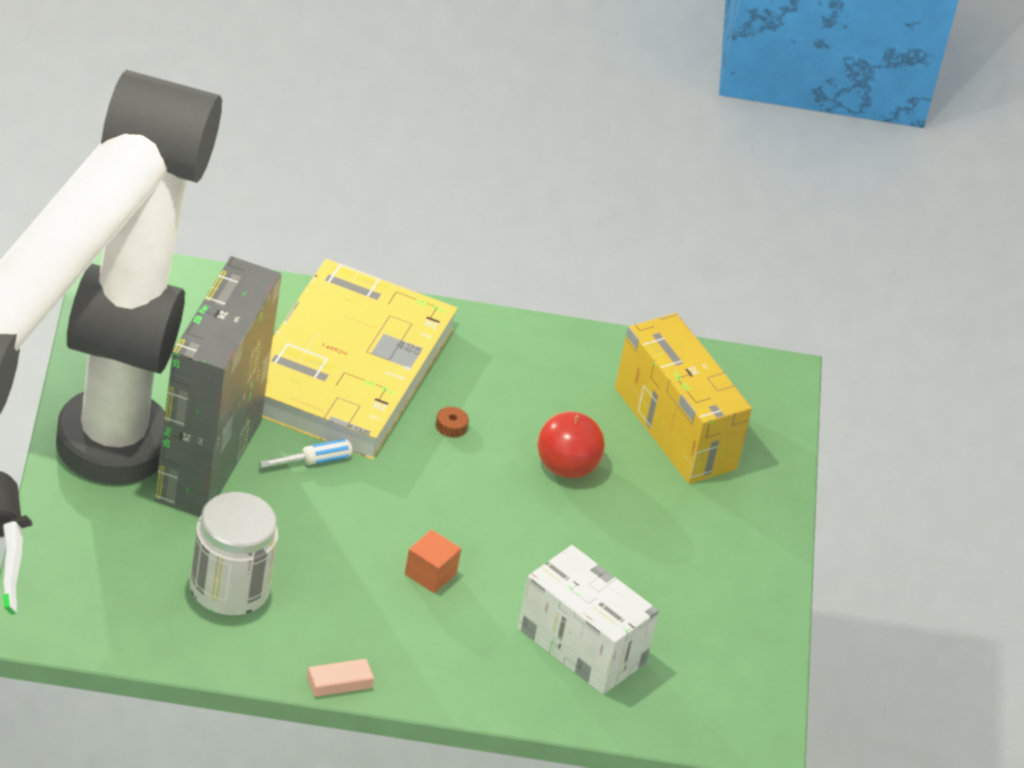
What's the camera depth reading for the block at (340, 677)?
The block at (340, 677) sits about 14.6 feet away.

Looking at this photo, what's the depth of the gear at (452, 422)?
15.6 feet or so.

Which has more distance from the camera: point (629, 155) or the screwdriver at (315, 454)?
The farther one is point (629, 155).

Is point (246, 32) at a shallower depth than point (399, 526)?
Nope.

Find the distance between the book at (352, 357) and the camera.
Depth: 15.7 feet.

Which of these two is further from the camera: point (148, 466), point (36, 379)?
Point (36, 379) is further.

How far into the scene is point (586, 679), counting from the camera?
Approximately 14.8 feet.

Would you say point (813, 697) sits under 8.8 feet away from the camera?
Nope.

